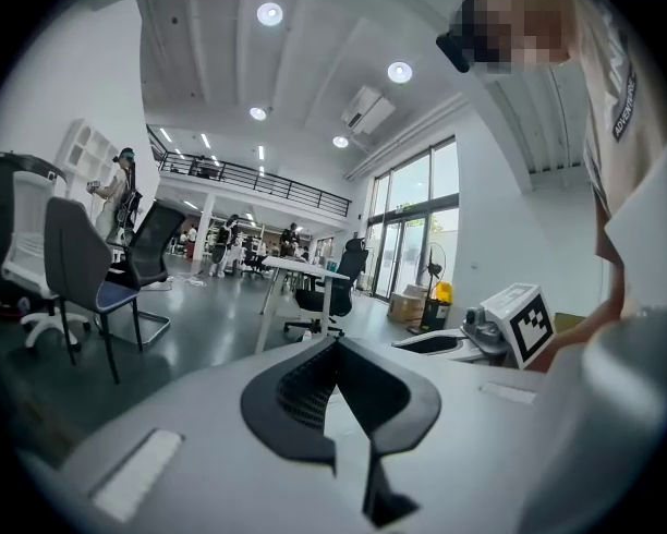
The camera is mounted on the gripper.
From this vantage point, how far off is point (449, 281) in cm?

276

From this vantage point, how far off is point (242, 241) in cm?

397

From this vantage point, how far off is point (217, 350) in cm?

101

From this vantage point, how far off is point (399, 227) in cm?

426

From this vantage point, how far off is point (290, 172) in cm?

551

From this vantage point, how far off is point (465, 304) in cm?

221

